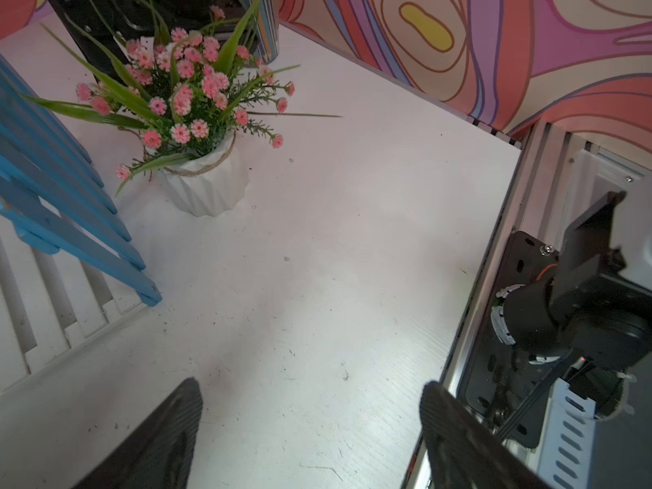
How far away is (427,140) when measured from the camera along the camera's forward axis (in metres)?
0.384

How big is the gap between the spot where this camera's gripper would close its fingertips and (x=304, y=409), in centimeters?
16.8

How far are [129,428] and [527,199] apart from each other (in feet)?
1.584

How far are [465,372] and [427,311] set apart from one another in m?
0.059

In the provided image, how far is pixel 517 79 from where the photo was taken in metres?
0.408

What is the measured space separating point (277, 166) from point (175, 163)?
13.0 cm

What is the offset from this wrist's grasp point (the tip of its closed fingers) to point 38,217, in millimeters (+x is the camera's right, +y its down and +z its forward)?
(-137, -62, 30)

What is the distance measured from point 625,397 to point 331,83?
46.9 cm

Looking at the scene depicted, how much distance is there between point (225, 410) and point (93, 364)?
0.403 ft

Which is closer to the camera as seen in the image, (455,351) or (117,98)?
(117,98)

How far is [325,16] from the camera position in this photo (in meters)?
0.478

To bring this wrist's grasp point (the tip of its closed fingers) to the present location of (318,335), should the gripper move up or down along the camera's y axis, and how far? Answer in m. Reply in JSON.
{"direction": "down", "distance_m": 0.033}

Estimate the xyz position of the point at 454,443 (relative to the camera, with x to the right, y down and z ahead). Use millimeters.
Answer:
(33, 48, 74)

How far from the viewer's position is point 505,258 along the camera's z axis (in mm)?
320

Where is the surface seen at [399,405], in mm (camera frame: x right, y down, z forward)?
(64, 135, 253)

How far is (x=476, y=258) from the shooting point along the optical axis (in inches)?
12.71

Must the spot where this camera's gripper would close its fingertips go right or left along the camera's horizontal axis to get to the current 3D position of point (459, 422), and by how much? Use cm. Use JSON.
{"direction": "right", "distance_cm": 4.1}

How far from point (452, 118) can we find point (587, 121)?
18.3 centimetres

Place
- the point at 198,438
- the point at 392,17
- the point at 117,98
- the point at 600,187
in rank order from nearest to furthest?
the point at 117,98
the point at 198,438
the point at 600,187
the point at 392,17

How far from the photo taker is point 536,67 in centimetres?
38.7

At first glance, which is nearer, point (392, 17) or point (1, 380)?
point (1, 380)

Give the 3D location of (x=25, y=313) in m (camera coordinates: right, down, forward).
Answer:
(-0.269, 0.058, 0.226)

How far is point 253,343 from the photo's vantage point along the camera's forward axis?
0.831 feet

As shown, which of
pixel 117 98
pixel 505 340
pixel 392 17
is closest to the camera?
pixel 117 98

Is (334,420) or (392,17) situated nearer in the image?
(334,420)

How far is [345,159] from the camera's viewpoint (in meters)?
0.352

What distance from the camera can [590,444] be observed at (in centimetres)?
26.1
